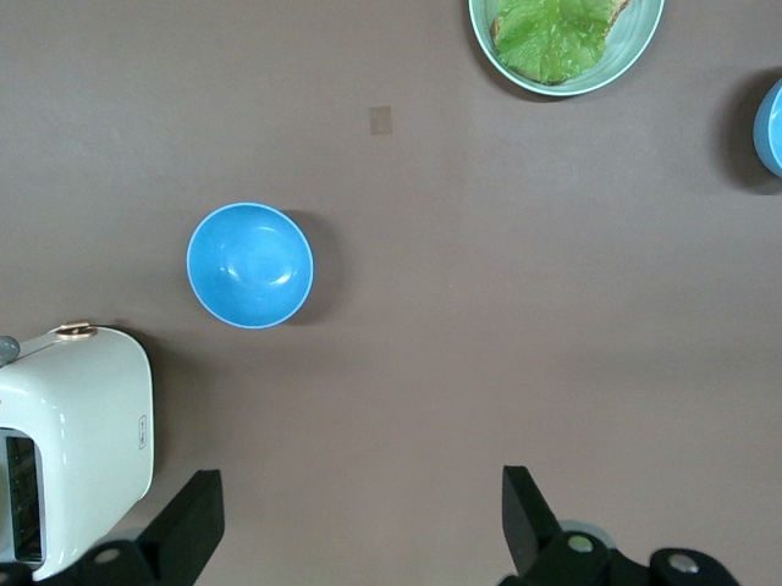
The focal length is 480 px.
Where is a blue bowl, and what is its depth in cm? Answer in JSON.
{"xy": [251, 267], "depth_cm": 54.9}
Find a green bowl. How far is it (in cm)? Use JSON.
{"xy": [631, 33], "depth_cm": 49.3}
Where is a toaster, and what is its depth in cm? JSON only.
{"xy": [77, 440], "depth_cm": 44.6}
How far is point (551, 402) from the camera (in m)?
0.586
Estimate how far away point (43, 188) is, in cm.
54.0
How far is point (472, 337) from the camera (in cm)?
57.0
